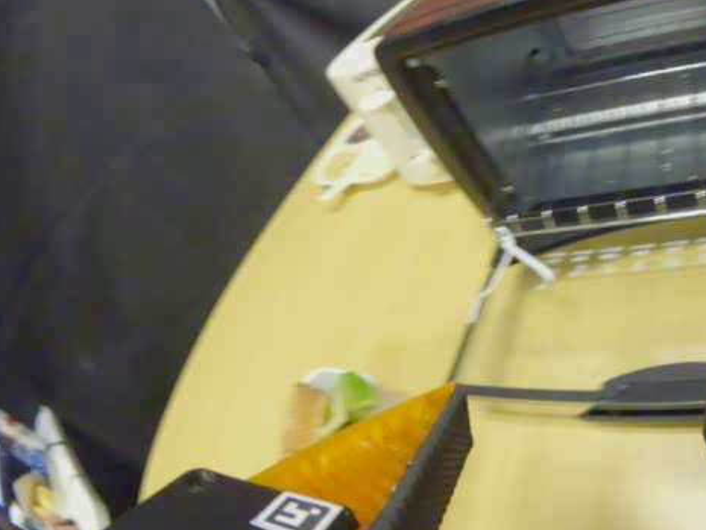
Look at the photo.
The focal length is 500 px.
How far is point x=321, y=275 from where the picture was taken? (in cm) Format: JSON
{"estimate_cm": 48.9}
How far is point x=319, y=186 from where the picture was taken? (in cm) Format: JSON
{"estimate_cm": 65.1}
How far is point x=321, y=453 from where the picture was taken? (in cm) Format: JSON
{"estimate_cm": 11.9}
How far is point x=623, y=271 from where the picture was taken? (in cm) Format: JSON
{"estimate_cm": 27.5}
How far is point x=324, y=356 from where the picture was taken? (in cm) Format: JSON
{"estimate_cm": 40.1}
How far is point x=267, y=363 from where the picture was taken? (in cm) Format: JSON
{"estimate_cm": 44.6}
